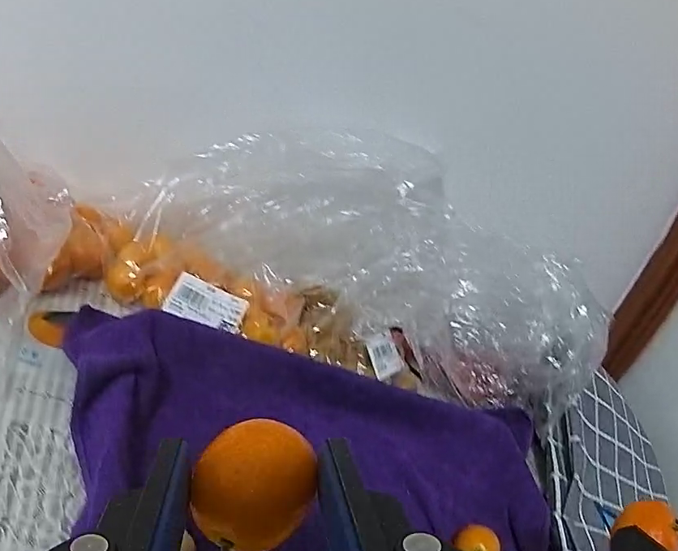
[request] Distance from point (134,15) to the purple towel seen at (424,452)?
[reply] 42.8 centimetres
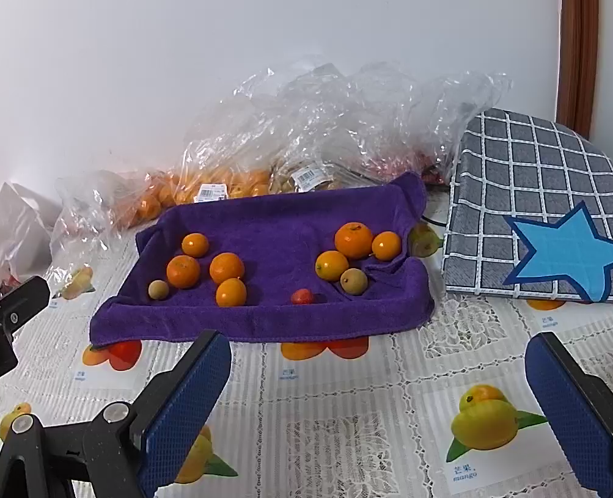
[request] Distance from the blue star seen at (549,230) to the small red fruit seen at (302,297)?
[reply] 28.6 centimetres
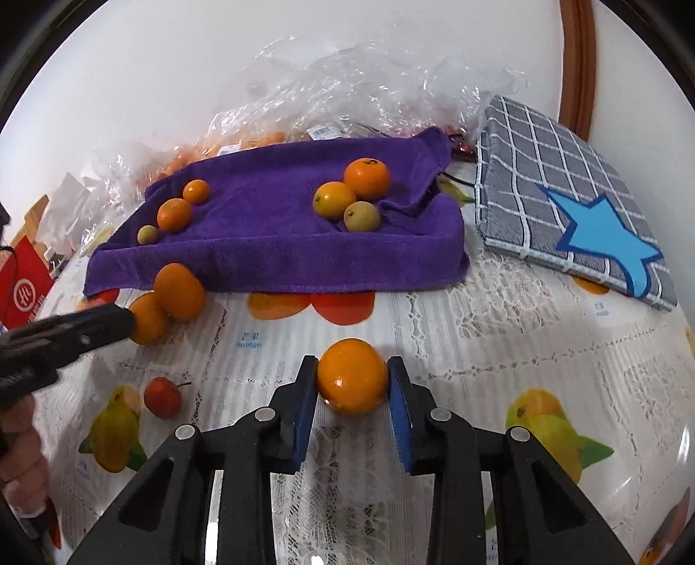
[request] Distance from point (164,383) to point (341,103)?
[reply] 39.4 centimetres
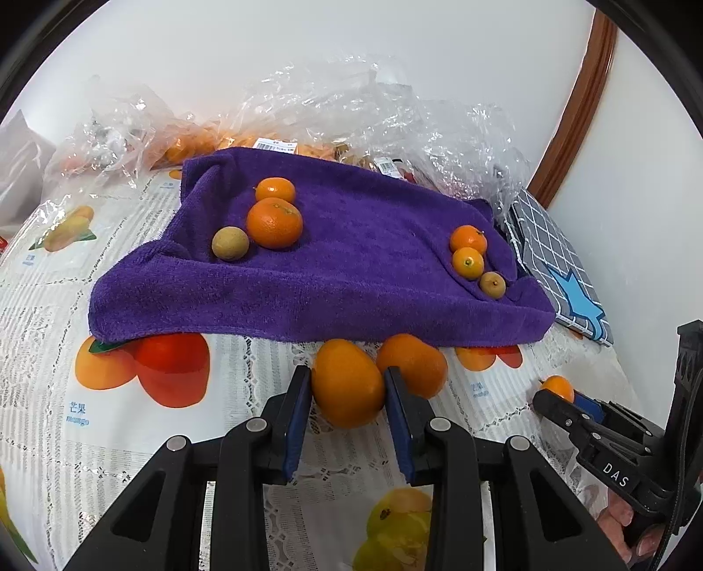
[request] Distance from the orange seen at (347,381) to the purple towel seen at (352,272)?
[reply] 11.1 centimetres
